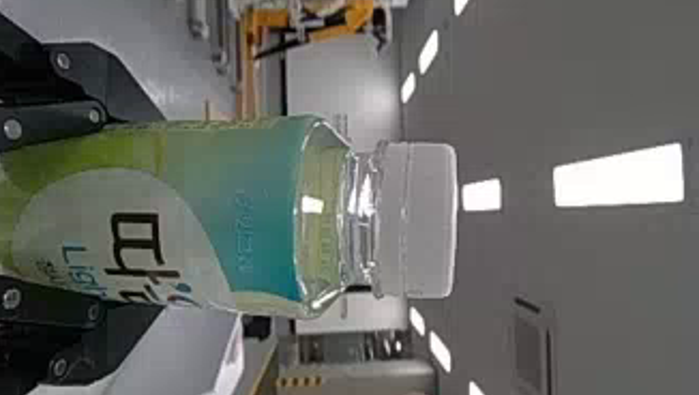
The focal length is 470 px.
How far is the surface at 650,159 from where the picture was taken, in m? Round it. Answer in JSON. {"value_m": 2.3}
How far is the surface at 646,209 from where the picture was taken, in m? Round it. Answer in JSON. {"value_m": 2.4}
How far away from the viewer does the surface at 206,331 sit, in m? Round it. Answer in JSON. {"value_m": 0.8}
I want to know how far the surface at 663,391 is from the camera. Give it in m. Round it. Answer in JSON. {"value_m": 2.2}
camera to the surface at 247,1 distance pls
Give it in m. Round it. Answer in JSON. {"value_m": 5.1}
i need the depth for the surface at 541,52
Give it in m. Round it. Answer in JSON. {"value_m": 3.7}
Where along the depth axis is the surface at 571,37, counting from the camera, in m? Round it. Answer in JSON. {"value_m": 3.2}
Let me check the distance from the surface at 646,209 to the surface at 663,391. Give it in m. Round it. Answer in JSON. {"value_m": 0.9}
